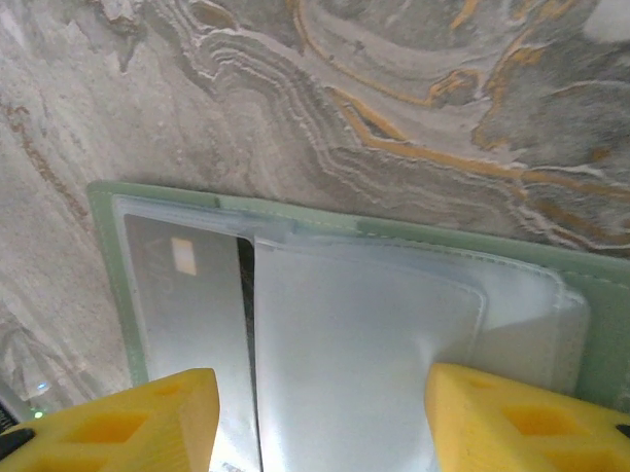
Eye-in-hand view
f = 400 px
Estimate how far from the lens point (95,418) is. Use mm. 71
Check if point (185,51) is closer to camera than point (83,134). yep
distance from camera to point (154,250) (mm)? 129
Using depth, how far is point (185,51) from point (154,250) (mm)? 61
Which of these is closer to the viewer: point (391,392) or point (572,43)? point (572,43)
Tell me the distance from the viewpoint to point (191,85). Use mm. 113
I'd like to know the distance between point (83,134) and point (191,85). Use mm. 63
